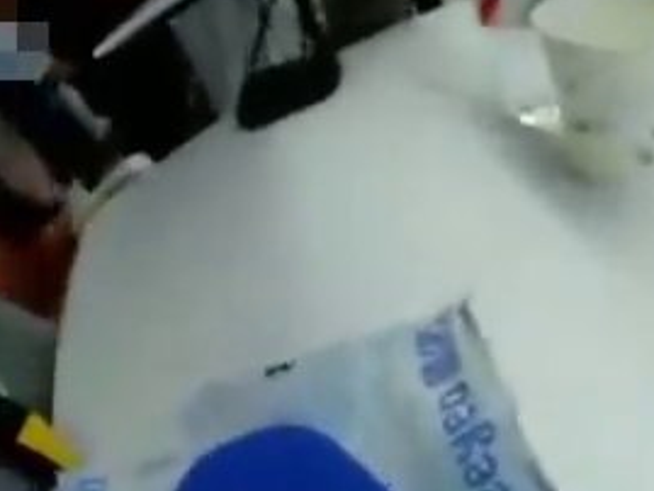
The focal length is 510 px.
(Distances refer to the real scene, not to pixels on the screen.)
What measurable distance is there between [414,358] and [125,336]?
21.1 cm

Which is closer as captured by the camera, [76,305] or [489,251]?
[489,251]

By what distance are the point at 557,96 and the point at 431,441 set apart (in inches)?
5.99

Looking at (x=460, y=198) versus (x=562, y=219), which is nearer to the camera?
(x=562, y=219)

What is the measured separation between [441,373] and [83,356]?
267 mm

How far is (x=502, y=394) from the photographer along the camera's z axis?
13.9 centimetres

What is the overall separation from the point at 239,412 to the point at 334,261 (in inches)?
3.49

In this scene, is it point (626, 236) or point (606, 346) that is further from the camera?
point (626, 236)

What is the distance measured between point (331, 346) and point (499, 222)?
93mm

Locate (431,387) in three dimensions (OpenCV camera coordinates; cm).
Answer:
(3.3, 4.6, 16.0)

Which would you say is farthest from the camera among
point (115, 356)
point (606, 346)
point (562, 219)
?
point (115, 356)

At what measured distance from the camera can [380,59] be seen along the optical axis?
42.8 cm

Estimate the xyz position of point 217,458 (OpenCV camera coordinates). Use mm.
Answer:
(-48, 81, 192)

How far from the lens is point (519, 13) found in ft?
0.72

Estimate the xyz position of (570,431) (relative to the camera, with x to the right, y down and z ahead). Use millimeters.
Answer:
(76, 59, 143)

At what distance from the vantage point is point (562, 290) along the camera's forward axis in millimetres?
182

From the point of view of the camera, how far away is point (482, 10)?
233 millimetres

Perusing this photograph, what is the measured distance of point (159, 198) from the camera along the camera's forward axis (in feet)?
1.42

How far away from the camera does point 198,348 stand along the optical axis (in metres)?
0.26

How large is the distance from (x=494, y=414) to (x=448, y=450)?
18 millimetres

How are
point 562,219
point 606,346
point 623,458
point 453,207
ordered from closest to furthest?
point 623,458
point 606,346
point 562,219
point 453,207

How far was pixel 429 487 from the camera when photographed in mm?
140

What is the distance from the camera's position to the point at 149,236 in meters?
0.39
